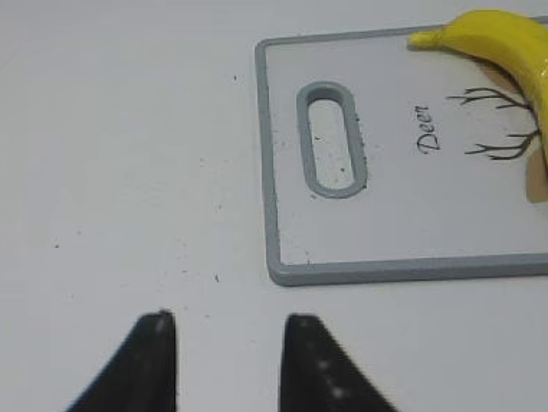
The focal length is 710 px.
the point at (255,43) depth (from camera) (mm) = 549
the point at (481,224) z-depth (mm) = 425
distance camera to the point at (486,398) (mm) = 364
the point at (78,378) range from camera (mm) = 375
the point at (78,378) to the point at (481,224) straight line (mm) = 243
